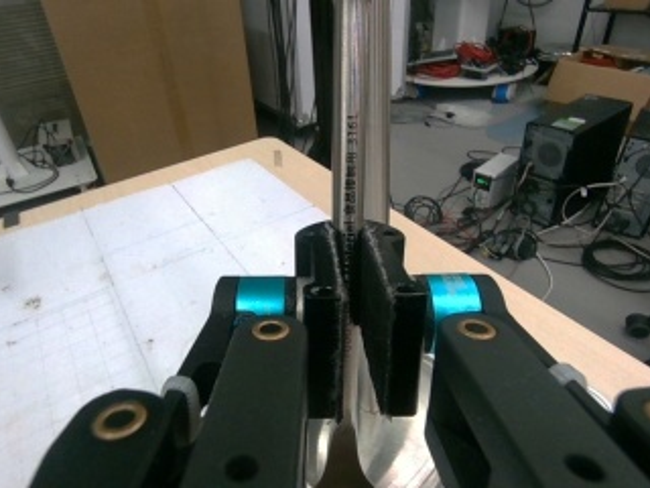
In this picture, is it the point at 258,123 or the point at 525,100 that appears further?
the point at 525,100

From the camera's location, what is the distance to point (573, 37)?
2.86 m

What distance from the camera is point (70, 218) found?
583 millimetres

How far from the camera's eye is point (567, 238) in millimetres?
1578

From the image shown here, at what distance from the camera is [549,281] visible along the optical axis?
1.42 metres

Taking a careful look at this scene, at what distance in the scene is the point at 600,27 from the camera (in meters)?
2.72

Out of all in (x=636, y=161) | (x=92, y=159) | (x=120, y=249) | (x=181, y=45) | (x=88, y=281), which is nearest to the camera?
(x=88, y=281)

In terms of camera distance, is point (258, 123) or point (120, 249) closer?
point (120, 249)

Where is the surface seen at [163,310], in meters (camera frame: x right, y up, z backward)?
(-0.158, -0.065, -0.424)

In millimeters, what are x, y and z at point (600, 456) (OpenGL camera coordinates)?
(28, -22, -47)

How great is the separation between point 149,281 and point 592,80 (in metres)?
2.44

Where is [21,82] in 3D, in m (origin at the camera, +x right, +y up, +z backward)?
(-1.597, 0.850, -2.218)

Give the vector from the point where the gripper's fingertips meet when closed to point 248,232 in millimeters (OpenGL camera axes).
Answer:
(-94, 20, -415)

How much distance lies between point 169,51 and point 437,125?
4.770 feet

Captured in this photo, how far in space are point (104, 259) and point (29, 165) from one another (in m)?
1.93

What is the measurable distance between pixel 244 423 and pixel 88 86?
79.75 inches

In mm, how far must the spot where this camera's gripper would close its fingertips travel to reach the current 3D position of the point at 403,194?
1829

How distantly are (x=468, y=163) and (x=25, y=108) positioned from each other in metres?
2.30

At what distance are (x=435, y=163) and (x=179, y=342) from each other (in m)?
1.90

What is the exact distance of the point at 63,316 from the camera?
42.4 centimetres

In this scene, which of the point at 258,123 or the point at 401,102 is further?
the point at 401,102

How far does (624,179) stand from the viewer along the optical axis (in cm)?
146.5

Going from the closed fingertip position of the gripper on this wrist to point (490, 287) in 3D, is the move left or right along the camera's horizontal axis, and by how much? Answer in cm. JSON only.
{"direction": "right", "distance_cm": 3.0}

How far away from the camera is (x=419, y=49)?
2.93m

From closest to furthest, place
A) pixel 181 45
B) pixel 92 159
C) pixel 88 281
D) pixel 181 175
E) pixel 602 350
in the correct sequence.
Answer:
1. pixel 602 350
2. pixel 88 281
3. pixel 181 175
4. pixel 181 45
5. pixel 92 159

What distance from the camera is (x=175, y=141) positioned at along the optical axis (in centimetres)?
197.7

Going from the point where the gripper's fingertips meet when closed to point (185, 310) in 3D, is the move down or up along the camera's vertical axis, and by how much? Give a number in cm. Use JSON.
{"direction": "down", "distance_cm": 5.8}
